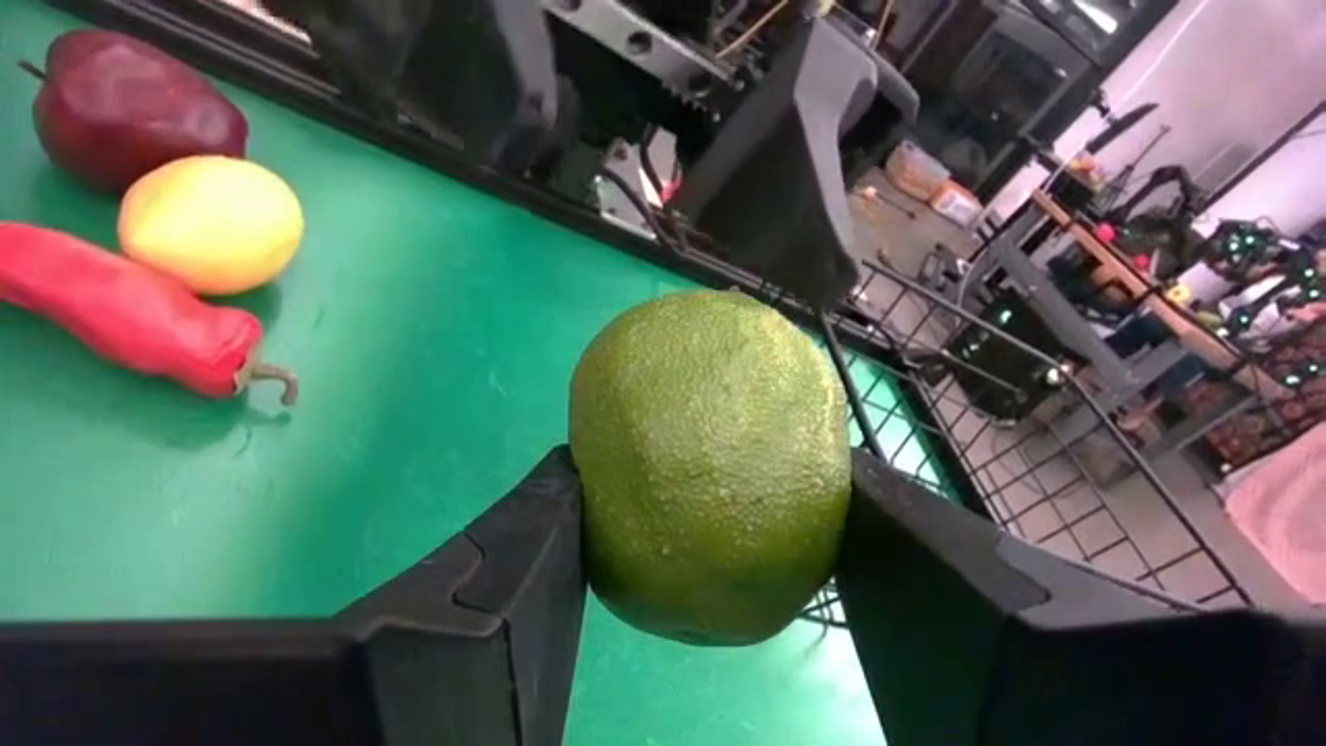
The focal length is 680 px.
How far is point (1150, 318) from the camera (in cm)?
288.5
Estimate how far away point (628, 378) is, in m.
0.092
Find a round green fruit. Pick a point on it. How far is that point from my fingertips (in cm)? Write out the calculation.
Where the fingertips would meet: pixel (726, 483), depth ≈ 10.9 cm
Round green fruit: pixel (711, 465), depth ≈ 8.7 cm
Forward = object depth - fingertip depth = 8.7 - 10.9 = -2.2 cm
Right of the fingertips ≈ -0.4 cm
Down from the fingertips ≈ -0.6 cm
Distance = √(forward² + right² + down²) = √((-2.2)² + (-0.4)² + (-0.6)²) = 2.3 cm
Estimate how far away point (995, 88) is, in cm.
440.6
